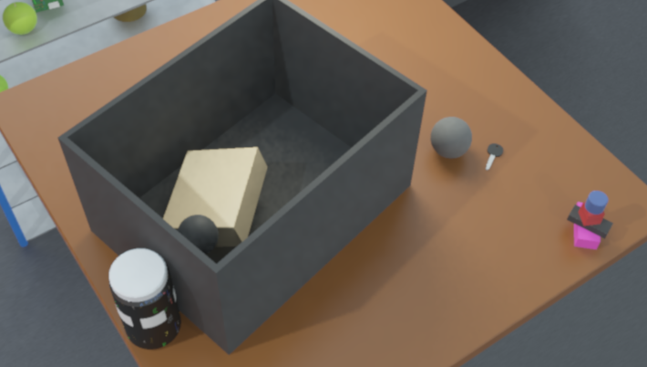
[request] From where this photo was taken, how far away is the ball @ (200,232)?
(a) 4 feet
(b) 7 feet
[reply] a
[request] closer to camera: the jar @ (145,298) or the block @ (592,228)?
(a) the block
(b) the jar
[reply] b
[request] Estimate how far from the lens the key @ (494,152) is.
(a) 7 feet
(b) 5 feet
(c) 3 feet
[reply] b
[request] Tell me how far into the scene point (257,67) sits, measured from the camera.
(a) 1 foot
(b) 2 feet
(c) 8 feet
(d) 4 feet
[reply] d
[request] How far into the scene is point (227,180), counting from the camera?
(a) 4 feet
(b) 2 feet
(c) 8 feet
[reply] a
[request] camera-to-point (113,351) minus camera-to-point (149,327)?
(a) 3 feet
(b) 8 feet
[reply] a
